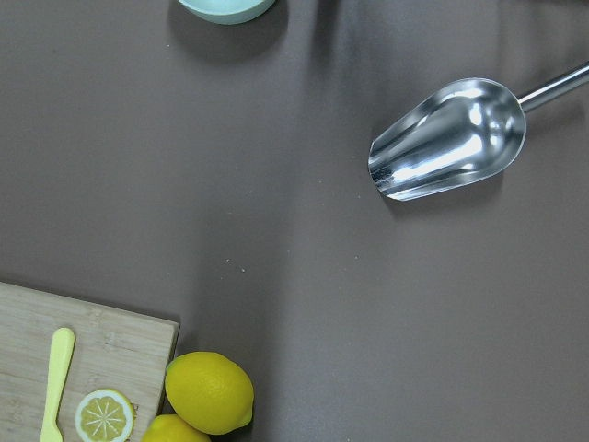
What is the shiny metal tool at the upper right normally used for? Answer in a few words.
Scooping ice or dry foods

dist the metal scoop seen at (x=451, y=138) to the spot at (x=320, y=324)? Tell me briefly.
Around 8.9 inches, point to point.

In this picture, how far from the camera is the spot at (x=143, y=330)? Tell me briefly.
I'd say 16.8 inches.

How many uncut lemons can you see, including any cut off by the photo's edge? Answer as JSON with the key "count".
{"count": 2}

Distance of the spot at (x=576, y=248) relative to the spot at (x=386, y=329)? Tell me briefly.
Estimated: 8.1 inches.

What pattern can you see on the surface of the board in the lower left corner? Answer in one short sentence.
The board has a light wood grain pattern.

